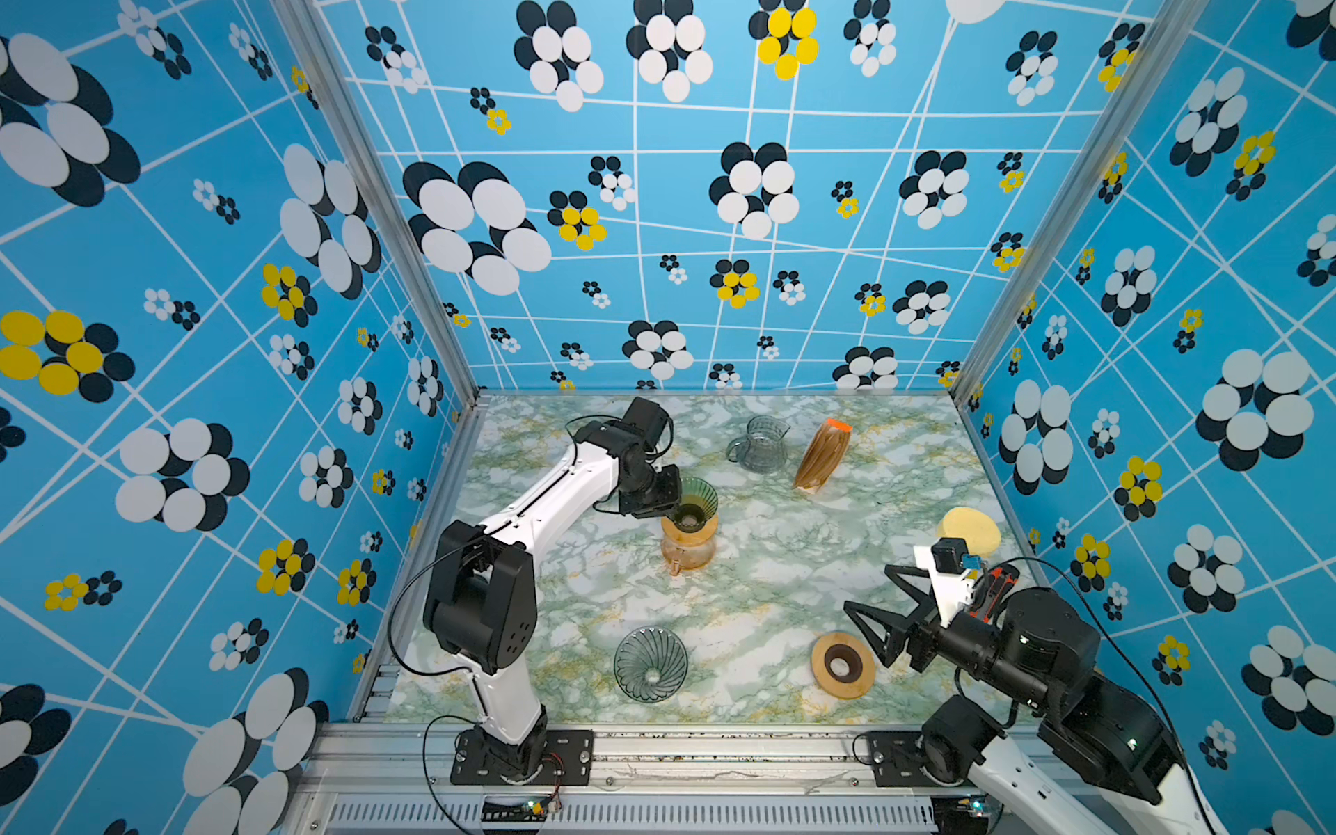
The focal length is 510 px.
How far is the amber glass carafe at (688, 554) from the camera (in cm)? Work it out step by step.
Real size ≈ 9.8 cm
Endpoints: (662, 554), (714, 554)
Apparent size = 714 - 662 = 52 px
Distance = focal length * real size / apparent size = 510 * 9.8 / 52 = 96.1 cm
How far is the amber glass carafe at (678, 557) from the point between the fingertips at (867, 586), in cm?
39.2
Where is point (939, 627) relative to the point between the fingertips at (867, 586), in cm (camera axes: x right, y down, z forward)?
4.8, 2.1, -8.8
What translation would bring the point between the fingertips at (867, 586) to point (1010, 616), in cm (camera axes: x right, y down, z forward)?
7.2, -2.1, -17.2
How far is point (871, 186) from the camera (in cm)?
90.6
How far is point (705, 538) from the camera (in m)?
0.878
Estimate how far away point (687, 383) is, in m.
1.244
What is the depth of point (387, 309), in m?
0.950
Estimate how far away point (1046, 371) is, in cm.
98.4
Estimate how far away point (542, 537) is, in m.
0.515
